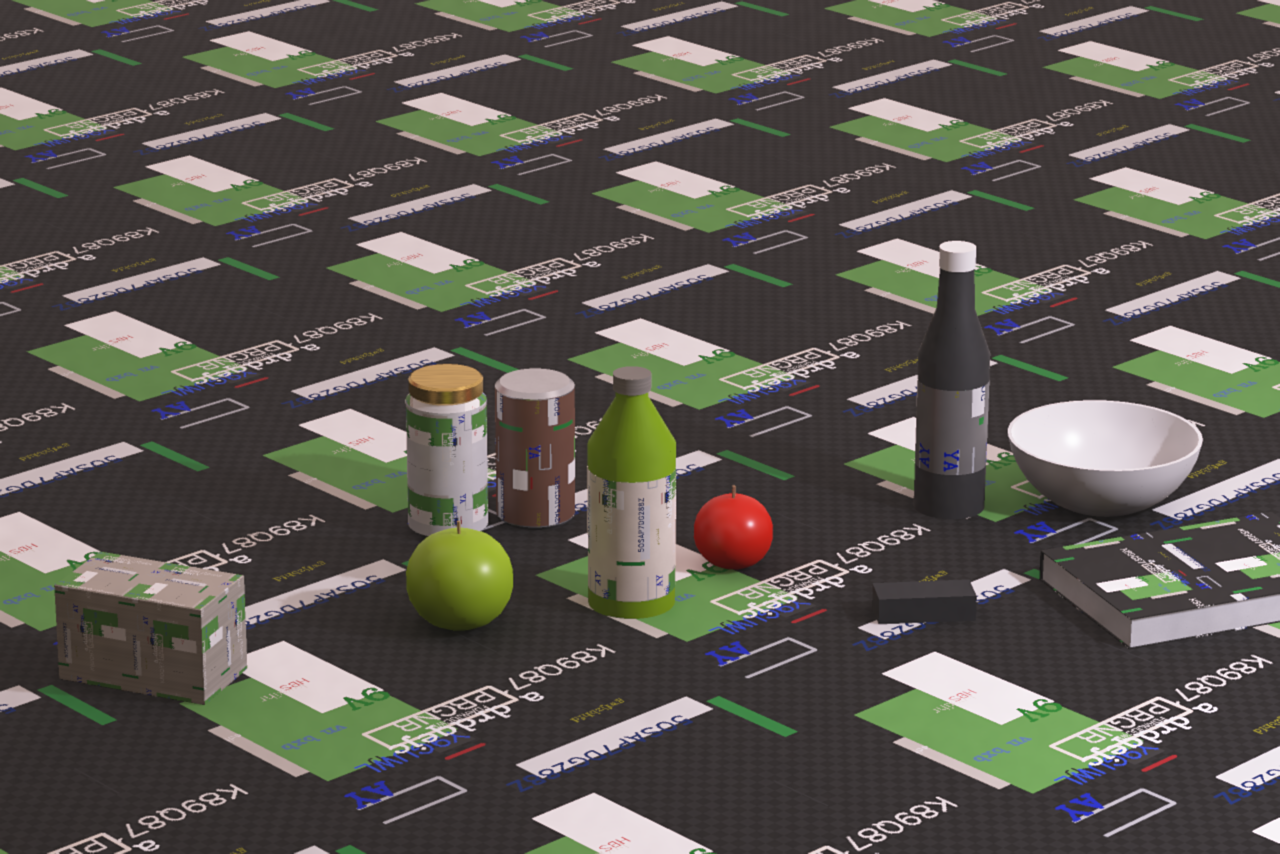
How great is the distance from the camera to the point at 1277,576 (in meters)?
3.075

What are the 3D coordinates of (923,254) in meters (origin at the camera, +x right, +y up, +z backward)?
(0.285, 0.174, -3.899)

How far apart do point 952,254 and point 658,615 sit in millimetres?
397

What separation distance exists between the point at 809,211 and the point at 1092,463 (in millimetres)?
769

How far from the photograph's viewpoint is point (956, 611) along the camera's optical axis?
3.052 metres

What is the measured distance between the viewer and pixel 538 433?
319.1cm

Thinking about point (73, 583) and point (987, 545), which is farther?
point (987, 545)

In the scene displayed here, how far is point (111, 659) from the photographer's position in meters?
2.925

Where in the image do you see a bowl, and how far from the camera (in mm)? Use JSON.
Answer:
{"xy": [1104, 454], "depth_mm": 3338}

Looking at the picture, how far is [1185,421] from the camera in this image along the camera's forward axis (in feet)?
10.822

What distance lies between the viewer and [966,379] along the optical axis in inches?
126.27

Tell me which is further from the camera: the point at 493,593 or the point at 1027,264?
the point at 1027,264

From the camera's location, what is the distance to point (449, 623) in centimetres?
301.0

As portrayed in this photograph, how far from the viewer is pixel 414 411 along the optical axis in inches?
124.69

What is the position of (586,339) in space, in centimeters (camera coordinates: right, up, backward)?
(-5.1, 8.3, -366.2)

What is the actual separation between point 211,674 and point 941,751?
0.550m

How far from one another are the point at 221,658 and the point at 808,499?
1.968ft

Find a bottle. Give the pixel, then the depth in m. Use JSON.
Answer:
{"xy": [952, 396], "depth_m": 3.211}

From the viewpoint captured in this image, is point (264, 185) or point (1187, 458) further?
point (264, 185)
